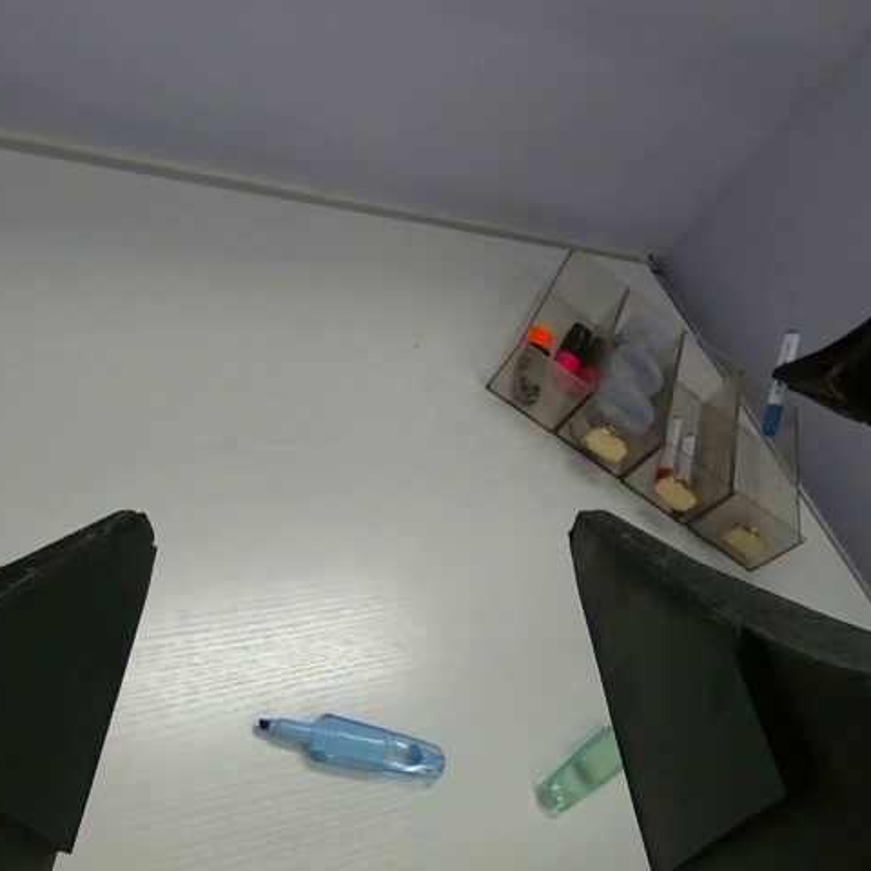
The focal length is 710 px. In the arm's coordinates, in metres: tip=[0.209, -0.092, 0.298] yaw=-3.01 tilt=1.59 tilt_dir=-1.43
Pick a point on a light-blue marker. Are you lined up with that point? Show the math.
Light-blue marker: pixel (343, 743)
Where the gripper would land if lowered vertically: (144, 823)
Error right in the picture ≈ 0.103 m
Error up in the picture ≈ 0.049 m
Picture right, in the arm's axes = (cos(yaw), sin(yaw)) = (cos(-3.01), sin(-3.01)) = (-0.991, -0.131)
Picture up, in the arm's axes = (-sin(yaw), cos(yaw)) = (0.131, -0.991)
Move = error right * picture right + error up * picture up = 0.103 * (-0.991, -0.131) + 0.049 * (0.131, -0.991) = (-0.096, -0.062) m
Target = tip + move = (0.209, -0.092) + (-0.096, -0.062) = (0.113, -0.154) m
Distance to move = sqrt((-0.096)^2 + (-0.062)^2) = 0.114 m
Lined up (within 0.02 m)? 0.114 >= 0.02, so no
